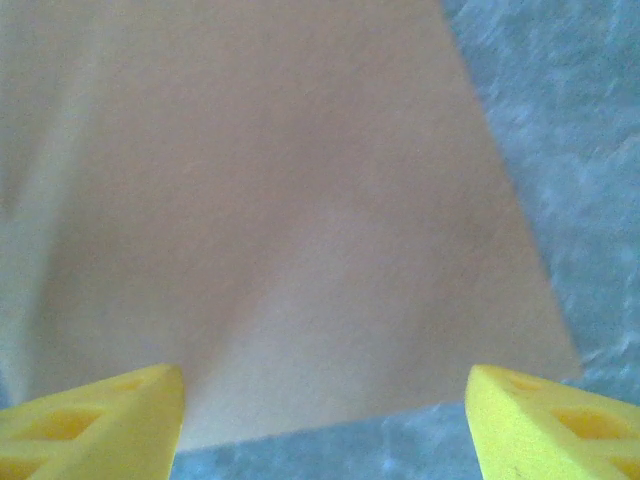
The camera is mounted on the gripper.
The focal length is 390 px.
true distance the spot at (251, 16) to the spot at (517, 348) (millimetres) ... 162
distance camera to the spot at (17, 175) (millimetres) ... 214
the spot at (149, 147) depth value (millimetres) ... 180
the spot at (601, 196) distance to camera (millimetres) ... 123
the spot at (283, 283) to the spot at (17, 175) straight line (millimetres) ... 169
the spot at (305, 166) distance from viewpoint (millimetres) ... 155
distance from camera to the spot at (251, 16) (millimetres) ... 156
